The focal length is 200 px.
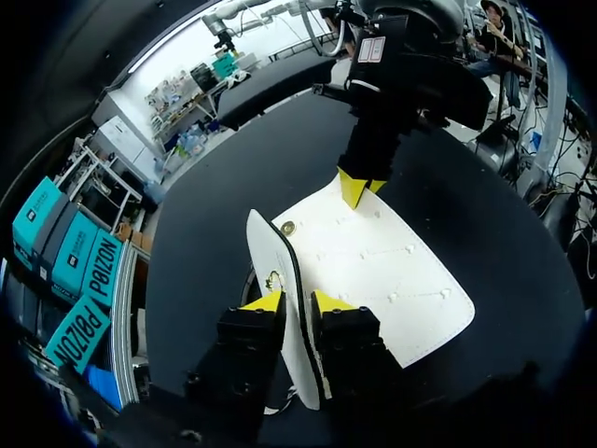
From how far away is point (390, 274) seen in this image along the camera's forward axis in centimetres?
15.1

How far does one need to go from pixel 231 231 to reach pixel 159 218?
0.392 meters

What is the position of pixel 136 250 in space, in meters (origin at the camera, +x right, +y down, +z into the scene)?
(-0.791, 0.138, 0.723)

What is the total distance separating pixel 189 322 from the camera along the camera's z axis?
260mm

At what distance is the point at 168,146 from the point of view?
3411 millimetres

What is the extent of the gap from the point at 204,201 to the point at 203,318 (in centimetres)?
27.9

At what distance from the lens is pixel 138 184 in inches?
106.45

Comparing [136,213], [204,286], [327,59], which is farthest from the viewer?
[136,213]

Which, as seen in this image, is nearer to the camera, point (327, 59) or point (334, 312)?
point (334, 312)

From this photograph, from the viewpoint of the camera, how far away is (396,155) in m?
0.265

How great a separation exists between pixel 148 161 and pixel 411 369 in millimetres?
4595

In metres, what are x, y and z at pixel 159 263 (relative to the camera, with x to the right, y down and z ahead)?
(-0.344, 0.102, 0.394)

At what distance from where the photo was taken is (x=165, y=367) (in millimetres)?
224

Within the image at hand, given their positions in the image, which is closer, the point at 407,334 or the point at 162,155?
the point at 407,334

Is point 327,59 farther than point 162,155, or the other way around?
point 162,155

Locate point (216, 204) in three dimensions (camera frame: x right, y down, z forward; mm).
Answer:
(-174, -38, 398)

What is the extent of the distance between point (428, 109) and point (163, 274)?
51.0 cm

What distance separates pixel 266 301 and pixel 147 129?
4917mm

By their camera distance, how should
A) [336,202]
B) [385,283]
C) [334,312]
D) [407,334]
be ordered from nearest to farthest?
[334,312]
[407,334]
[385,283]
[336,202]

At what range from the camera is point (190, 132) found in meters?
3.151

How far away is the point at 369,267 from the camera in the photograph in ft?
0.523

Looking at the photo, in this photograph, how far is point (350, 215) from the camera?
0.198 meters

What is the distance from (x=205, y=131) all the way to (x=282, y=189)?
4130 millimetres
